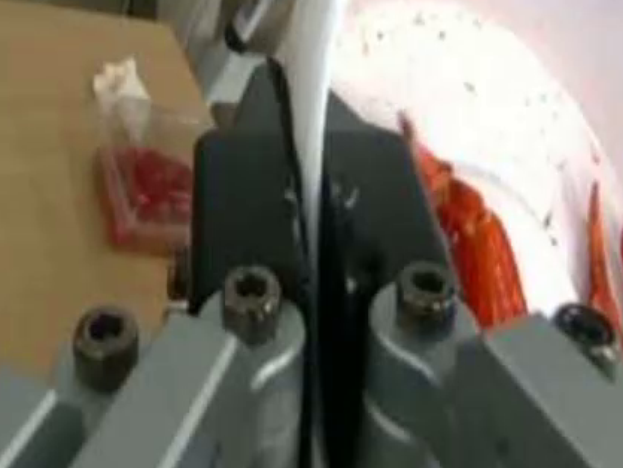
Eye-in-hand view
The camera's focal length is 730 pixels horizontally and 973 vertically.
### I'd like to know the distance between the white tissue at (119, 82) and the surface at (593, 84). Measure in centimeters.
59.5

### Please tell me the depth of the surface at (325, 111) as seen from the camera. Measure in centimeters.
12.8

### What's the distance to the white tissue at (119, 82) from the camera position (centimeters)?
74.5

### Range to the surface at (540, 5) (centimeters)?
22.0

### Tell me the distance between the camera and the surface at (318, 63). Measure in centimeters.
12.5

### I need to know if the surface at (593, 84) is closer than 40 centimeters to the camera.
yep

